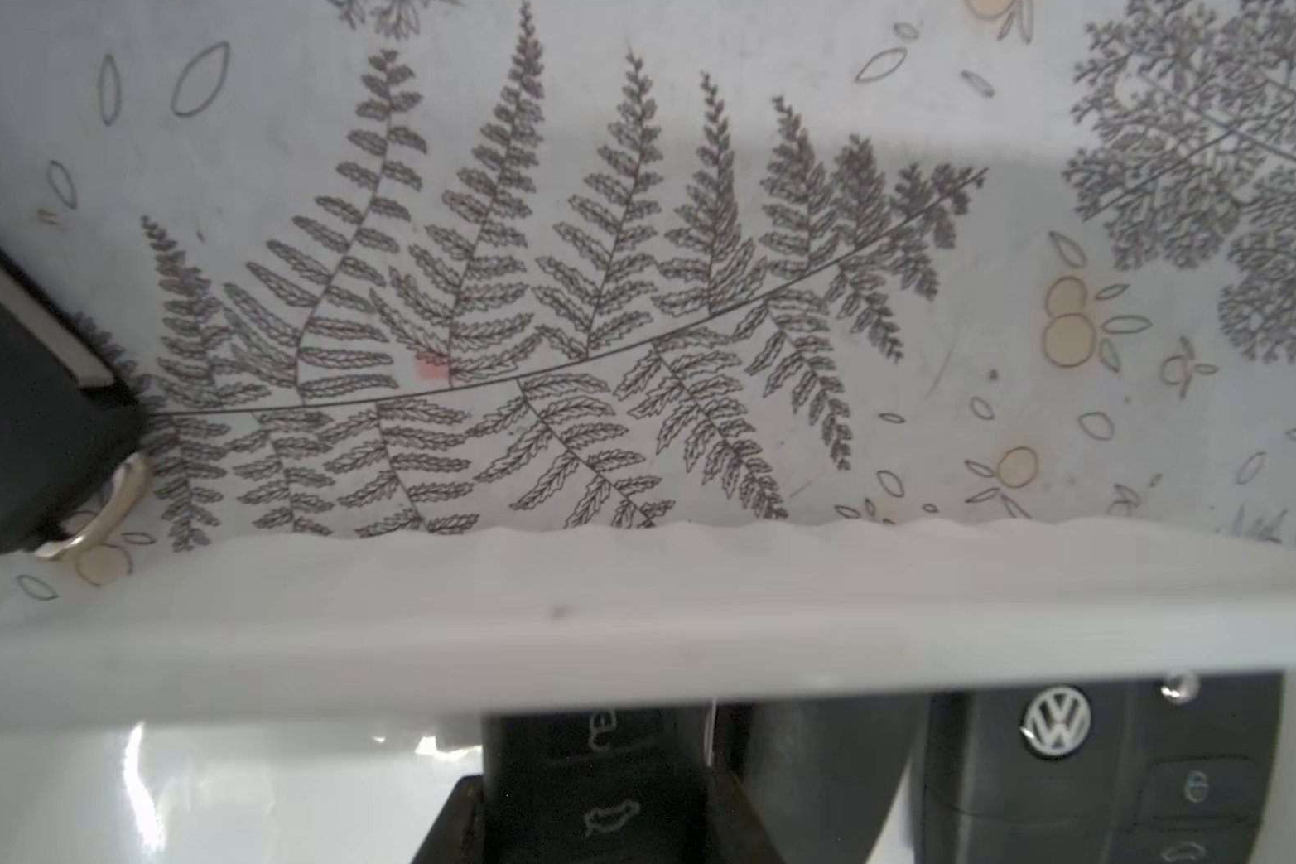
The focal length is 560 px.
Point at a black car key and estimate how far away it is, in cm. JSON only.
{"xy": [593, 779], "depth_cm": 7.7}
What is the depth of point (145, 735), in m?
0.103
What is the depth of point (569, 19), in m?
0.089
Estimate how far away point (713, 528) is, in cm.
10.8
